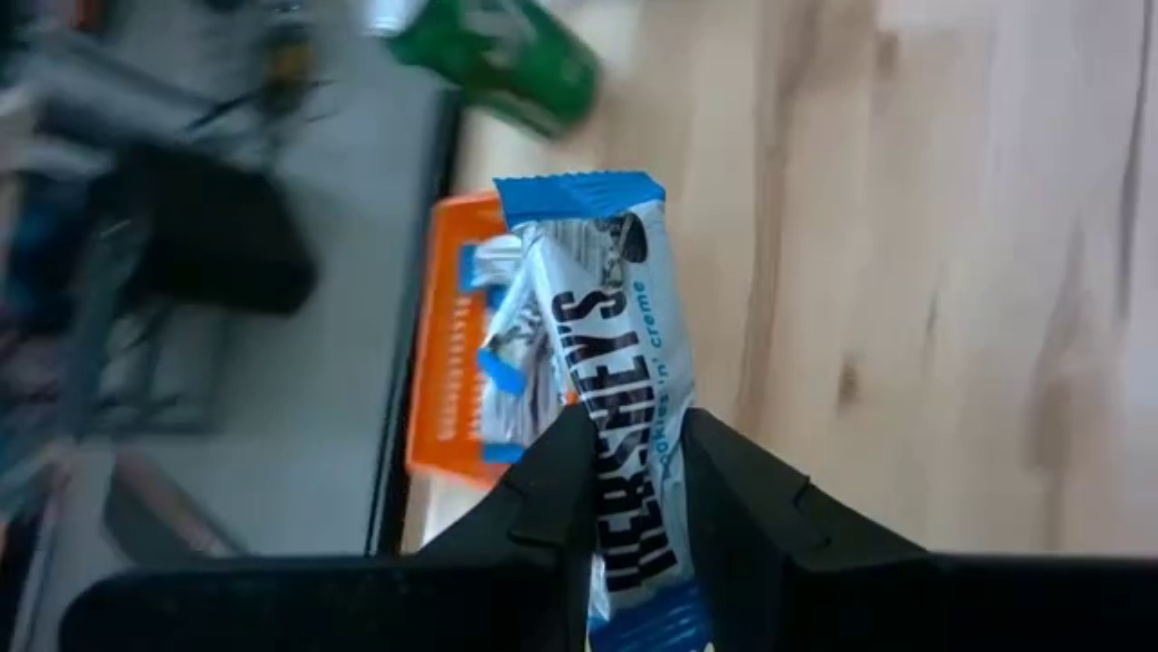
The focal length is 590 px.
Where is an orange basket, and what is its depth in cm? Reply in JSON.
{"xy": [444, 444], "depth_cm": 32.5}
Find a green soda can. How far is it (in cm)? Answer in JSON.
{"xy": [493, 44], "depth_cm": 28.1}
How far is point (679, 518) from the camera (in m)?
0.09
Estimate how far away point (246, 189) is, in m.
2.26
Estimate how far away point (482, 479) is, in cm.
29.4
